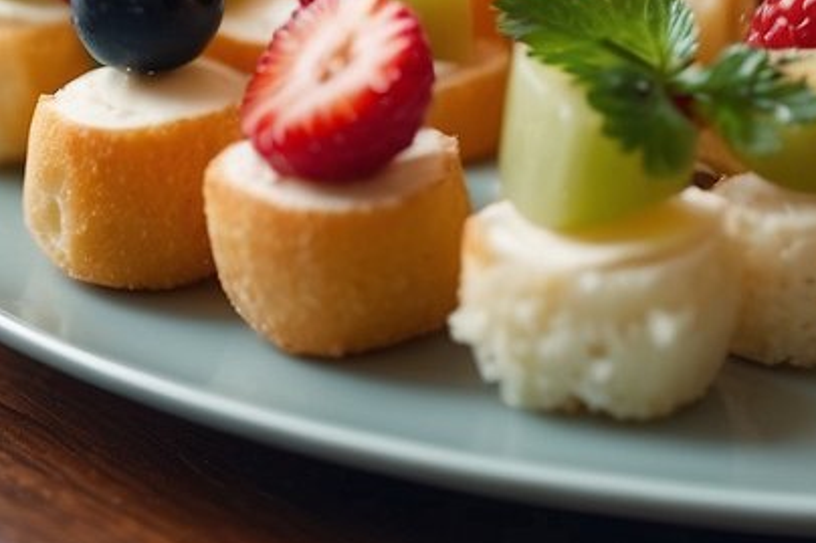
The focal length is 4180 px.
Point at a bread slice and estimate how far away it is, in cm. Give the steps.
Pixel: (598, 307)
Edges: (449, 315), (736, 303)
Apparent size = √((736 - 449)² + (315 - 303)²) = 287 px
Real size ≈ 3.4 cm
Distance = focal length × real size / apparent size = 4180 × 3.4 / 287 = 49.5 cm
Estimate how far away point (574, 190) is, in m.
0.497
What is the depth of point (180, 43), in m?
0.534
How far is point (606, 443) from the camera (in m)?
0.487
